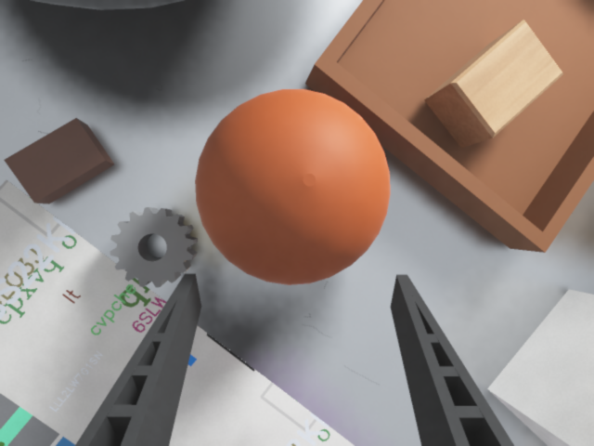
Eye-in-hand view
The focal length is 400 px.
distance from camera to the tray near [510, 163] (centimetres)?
The tray near [510, 163] sits about 18.6 centimetres away.
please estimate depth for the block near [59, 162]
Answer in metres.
Looks like 0.150 metres.
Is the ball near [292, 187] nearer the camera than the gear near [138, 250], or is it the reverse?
The ball is nearer the lens.
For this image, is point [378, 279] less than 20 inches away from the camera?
Yes.
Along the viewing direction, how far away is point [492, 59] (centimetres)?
Close to 15.7 centimetres.
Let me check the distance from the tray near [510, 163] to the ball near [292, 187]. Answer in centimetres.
12.8 centimetres
